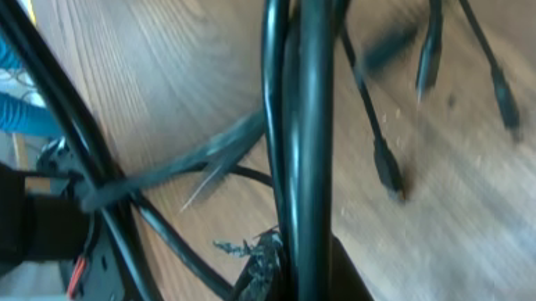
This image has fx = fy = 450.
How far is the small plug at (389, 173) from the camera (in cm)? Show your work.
Actual size: about 4.5 cm
Endpoints: (376, 139), (400, 200)
Size in pixels = sqrt((400 - 376)^2 + (200 - 139)^2) = 66 px
Distance = focal length * actual size / size in pixels = 450 * 4.5 / 66 = 30.7 cm
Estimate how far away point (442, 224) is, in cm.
28.1
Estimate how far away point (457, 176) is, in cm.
28.4
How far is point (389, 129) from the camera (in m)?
0.320
